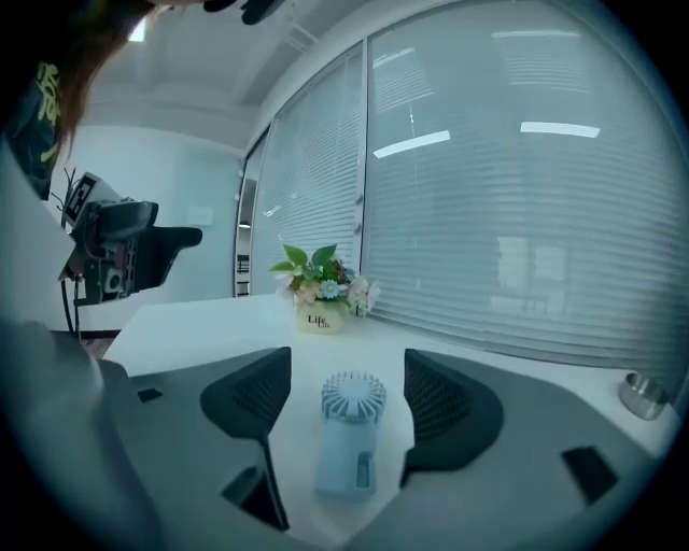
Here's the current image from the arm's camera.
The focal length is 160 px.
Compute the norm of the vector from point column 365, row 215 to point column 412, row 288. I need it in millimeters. about 261 millimeters
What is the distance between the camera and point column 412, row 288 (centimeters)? about 40.8 centimeters
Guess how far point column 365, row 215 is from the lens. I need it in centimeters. about 48.7 centimeters
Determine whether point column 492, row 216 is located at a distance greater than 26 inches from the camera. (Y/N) N
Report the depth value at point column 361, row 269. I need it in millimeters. about 499 millimeters
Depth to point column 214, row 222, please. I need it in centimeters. about 157.8 centimeters
